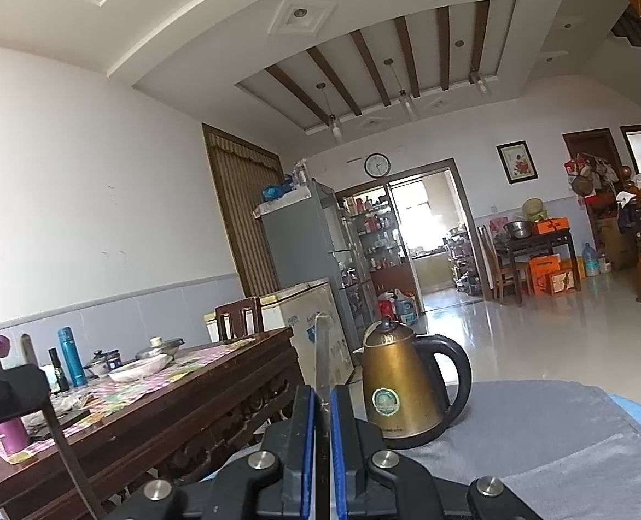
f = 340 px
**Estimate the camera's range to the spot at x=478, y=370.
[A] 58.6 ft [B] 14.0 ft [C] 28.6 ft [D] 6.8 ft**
[D]

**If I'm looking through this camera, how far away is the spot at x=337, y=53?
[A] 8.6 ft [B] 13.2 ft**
[A]

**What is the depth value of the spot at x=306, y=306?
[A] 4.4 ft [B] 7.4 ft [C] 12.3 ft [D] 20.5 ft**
[B]

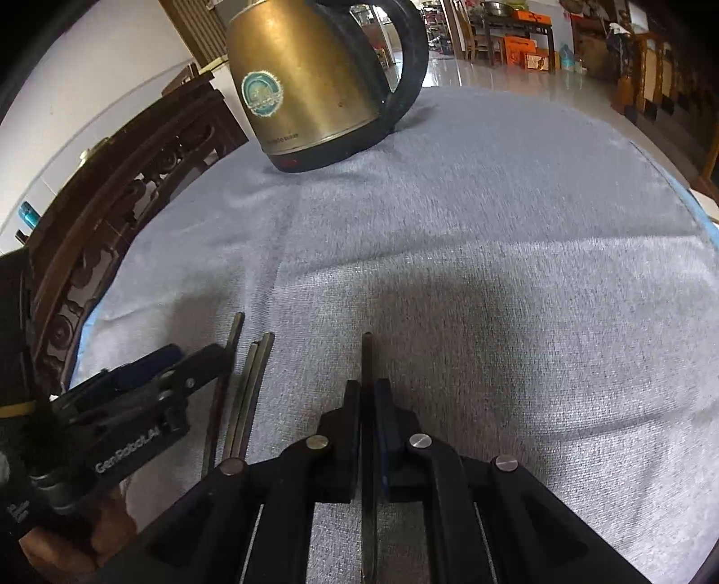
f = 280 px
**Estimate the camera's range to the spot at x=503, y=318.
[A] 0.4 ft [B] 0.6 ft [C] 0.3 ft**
[A]

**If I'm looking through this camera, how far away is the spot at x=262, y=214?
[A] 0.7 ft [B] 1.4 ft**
[A]

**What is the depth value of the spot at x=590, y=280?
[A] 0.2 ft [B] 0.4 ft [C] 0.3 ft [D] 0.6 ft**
[B]

